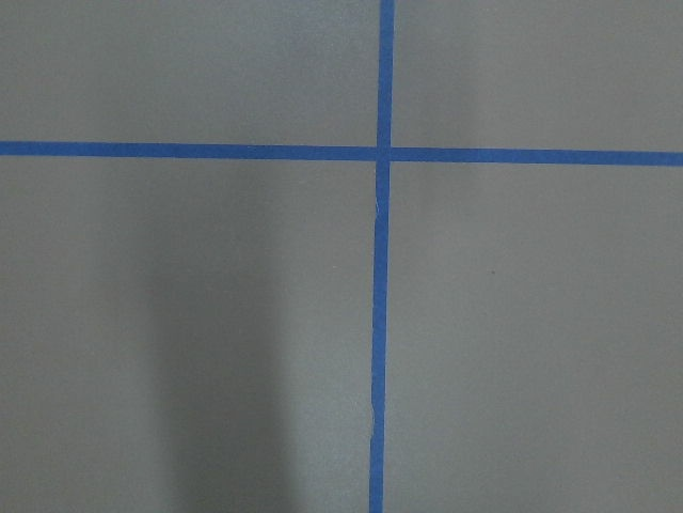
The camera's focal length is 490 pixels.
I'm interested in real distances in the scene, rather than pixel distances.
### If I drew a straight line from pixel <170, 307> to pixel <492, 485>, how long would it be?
The distance is about 26.8 cm.

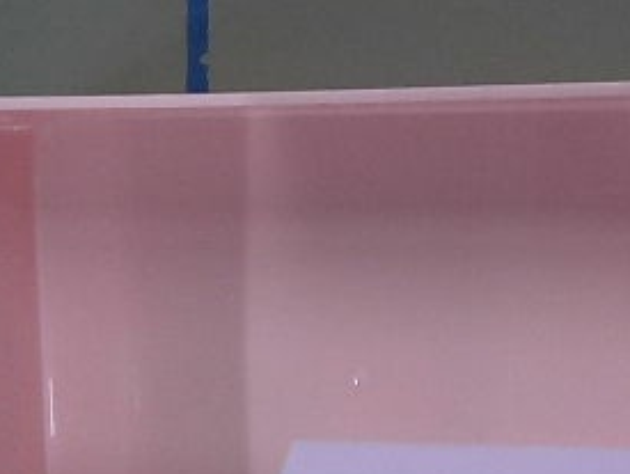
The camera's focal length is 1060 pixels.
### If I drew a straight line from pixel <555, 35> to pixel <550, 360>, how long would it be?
The distance is about 12.8 cm.

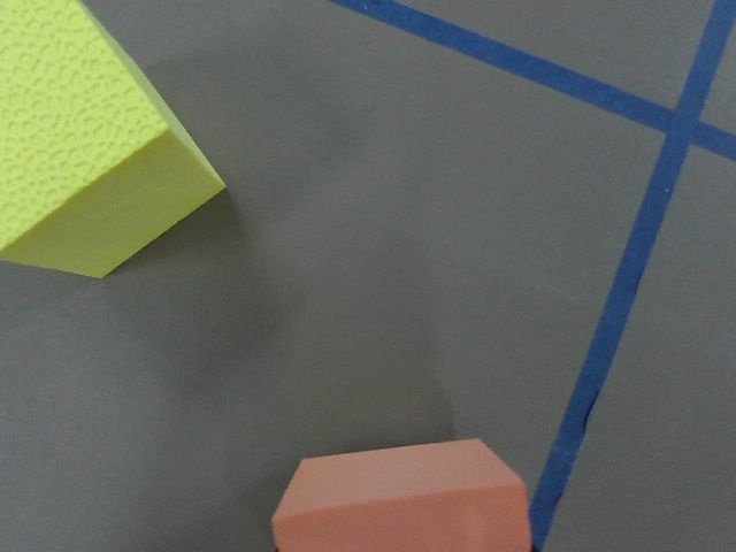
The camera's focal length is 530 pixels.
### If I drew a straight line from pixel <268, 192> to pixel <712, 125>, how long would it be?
The distance is about 17.6 cm.

